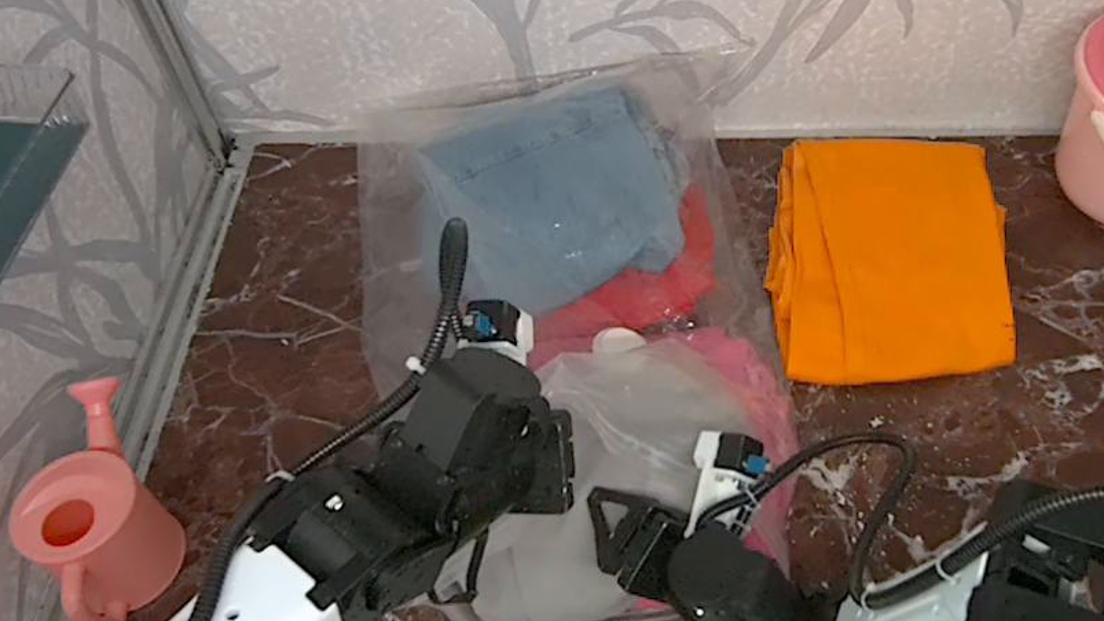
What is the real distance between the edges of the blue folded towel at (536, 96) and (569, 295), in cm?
24.3
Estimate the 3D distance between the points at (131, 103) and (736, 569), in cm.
83.4
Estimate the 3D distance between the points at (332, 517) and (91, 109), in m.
0.686
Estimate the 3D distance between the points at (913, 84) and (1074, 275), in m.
0.293
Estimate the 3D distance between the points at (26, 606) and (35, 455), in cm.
13.3
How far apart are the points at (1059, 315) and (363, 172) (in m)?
0.791
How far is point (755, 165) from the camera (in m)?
1.208
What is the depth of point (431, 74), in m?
1.201
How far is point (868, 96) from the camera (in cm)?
123.8
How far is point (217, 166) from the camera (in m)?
1.249
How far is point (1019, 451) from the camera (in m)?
0.972
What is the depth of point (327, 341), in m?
1.053
